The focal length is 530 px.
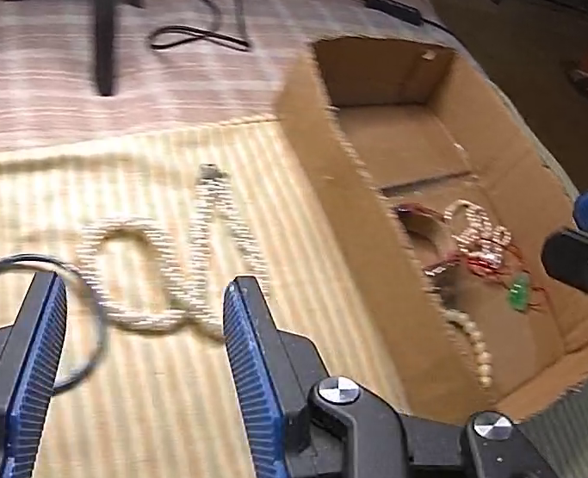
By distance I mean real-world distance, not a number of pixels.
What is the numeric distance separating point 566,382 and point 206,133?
272 mm

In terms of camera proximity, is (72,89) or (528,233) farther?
(528,233)

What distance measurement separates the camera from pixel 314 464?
0.243ft

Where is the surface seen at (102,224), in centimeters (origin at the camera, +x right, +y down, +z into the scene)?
(-9.8, -0.7, 26.1)

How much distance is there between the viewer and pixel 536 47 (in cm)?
160.7

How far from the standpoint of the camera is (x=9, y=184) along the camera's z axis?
25.3 cm

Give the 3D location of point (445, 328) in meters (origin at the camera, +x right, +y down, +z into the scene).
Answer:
(0.074, 0.043, 0.245)

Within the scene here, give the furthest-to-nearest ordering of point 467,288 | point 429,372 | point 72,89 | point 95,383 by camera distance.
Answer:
1. point 467,288
2. point 72,89
3. point 429,372
4. point 95,383

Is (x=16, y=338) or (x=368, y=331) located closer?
(x=16, y=338)

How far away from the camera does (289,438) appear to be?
7.8 centimetres

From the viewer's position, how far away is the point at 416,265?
255 millimetres

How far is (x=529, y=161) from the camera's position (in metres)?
0.374

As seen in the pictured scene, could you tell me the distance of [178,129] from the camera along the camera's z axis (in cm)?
31.9

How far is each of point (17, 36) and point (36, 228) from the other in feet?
0.541

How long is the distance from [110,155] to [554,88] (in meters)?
1.562

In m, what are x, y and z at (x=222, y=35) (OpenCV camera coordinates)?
(-0.052, -0.159, 0.392)

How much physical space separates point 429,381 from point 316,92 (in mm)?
174

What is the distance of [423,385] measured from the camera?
27.2cm

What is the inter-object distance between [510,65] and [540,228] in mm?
1231

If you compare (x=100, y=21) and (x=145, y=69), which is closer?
(x=100, y=21)

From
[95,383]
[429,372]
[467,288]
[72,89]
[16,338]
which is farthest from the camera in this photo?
[467,288]

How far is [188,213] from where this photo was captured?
0.294m

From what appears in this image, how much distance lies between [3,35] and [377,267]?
29.3 centimetres
